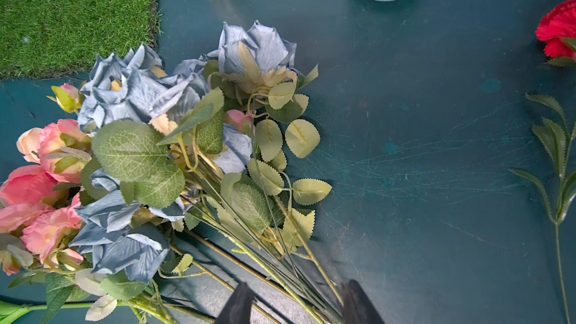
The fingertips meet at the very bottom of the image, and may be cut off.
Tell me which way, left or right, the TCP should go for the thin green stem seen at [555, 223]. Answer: right
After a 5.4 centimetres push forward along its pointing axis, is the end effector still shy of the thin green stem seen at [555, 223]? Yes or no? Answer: yes
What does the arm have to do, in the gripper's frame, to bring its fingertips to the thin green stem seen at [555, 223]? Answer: right by 23.9 centimetres / down by 6.0 centimetres / forward by 11.4 centimetres
